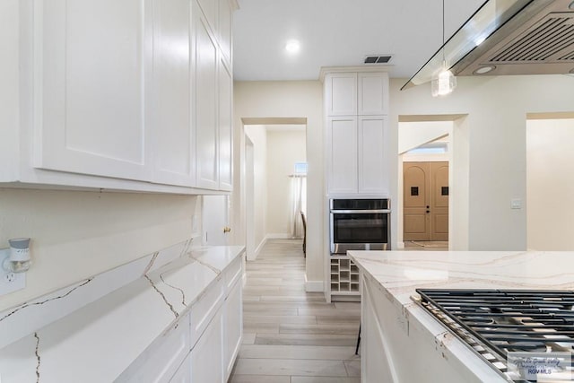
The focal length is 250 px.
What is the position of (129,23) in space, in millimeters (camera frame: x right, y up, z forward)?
(-535, 570, 848)

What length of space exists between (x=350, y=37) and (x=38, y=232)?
9.39ft

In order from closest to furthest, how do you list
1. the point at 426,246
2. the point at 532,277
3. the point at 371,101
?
the point at 532,277 < the point at 371,101 < the point at 426,246

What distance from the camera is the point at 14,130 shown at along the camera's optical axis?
51cm

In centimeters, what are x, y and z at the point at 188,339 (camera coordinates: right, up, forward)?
(-41, -61, 104)

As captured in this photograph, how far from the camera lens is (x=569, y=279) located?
1.17 metres

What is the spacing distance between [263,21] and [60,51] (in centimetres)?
215

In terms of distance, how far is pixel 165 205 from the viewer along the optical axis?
1.62 metres

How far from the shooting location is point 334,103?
3.18m

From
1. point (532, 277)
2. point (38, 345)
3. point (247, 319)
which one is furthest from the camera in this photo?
point (247, 319)

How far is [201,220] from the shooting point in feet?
7.15

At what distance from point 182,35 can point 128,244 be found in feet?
3.54

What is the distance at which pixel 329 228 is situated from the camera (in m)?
3.14

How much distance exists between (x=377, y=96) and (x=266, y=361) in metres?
3.11

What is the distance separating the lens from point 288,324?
2596 mm

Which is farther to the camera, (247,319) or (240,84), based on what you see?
(240,84)

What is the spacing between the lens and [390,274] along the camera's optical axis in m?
1.26

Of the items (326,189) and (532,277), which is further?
(326,189)

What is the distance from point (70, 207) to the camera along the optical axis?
36.8 inches

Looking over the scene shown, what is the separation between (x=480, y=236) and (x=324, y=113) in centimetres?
266

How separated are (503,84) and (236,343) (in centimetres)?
437

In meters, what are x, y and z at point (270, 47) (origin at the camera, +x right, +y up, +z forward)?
(-0.18, 1.57, 2.72)
